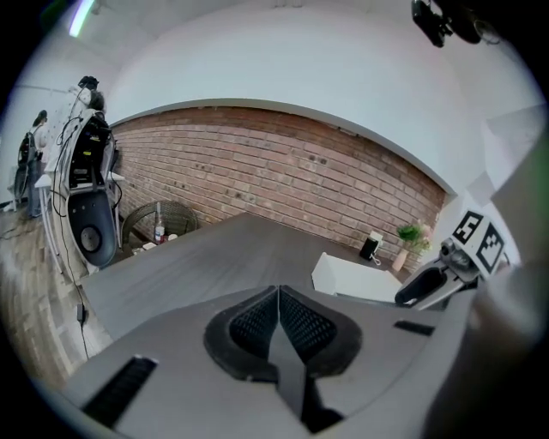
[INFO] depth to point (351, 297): 8.1 in.
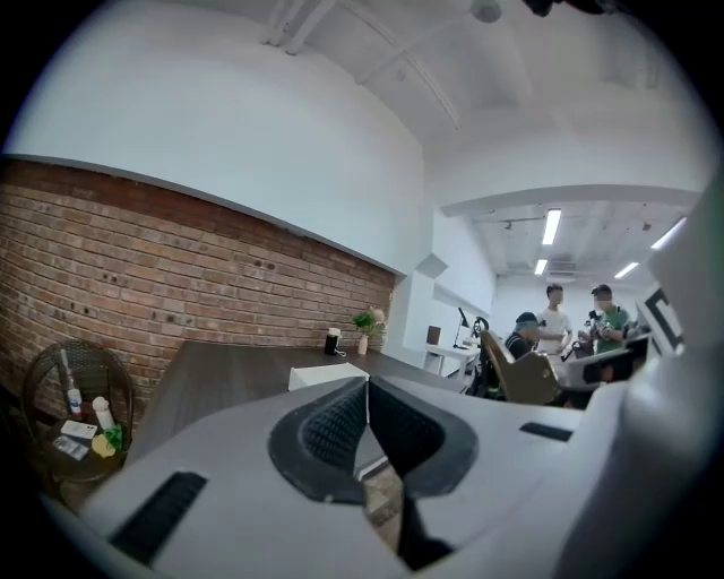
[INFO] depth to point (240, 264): 29.7 in.
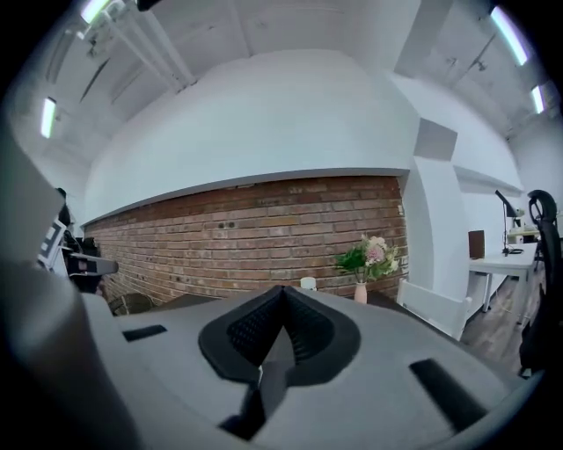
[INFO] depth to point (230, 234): 29.4 in.
